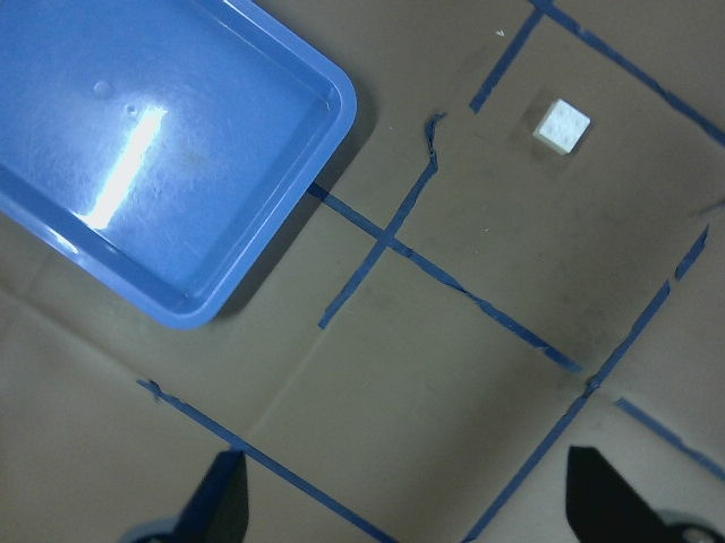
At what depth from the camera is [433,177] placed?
467mm

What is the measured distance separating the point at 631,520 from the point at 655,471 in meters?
0.466

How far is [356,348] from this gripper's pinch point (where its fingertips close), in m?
0.328

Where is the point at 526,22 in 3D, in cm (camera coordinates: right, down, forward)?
(13.5, -21.2, 45.0)

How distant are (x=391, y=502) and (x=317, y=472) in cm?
7.7

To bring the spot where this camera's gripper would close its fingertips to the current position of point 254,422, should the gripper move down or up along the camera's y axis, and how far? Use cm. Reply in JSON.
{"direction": "down", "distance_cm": 8.7}

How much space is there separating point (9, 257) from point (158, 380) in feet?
0.579

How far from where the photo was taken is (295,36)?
424 mm

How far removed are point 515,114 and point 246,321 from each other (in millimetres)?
305

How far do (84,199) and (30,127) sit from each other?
0.258ft

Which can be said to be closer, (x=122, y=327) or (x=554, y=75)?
(x=554, y=75)

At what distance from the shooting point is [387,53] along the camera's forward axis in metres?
0.454

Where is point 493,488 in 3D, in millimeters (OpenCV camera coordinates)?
(119, 212, 502)

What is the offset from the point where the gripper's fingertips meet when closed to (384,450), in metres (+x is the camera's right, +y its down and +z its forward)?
(0.004, 0.114, 0.338)

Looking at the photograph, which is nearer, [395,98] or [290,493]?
[395,98]

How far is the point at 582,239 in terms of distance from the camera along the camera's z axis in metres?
0.472

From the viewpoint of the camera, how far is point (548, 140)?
0.445 m

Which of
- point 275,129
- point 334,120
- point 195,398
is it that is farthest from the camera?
point 195,398

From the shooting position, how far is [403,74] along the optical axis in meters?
0.456

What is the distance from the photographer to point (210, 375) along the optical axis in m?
0.491

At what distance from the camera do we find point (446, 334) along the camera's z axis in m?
0.484

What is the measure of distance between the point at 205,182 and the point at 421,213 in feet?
0.642

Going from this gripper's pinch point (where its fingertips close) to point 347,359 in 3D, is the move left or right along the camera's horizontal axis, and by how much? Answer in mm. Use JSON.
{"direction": "left", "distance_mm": 32}

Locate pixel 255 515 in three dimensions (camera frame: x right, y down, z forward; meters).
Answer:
(-0.111, 0.240, 0.507)

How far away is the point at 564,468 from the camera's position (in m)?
0.499

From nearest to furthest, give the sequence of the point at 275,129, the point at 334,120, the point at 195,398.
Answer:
the point at 334,120 → the point at 275,129 → the point at 195,398

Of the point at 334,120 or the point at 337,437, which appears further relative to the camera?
the point at 337,437
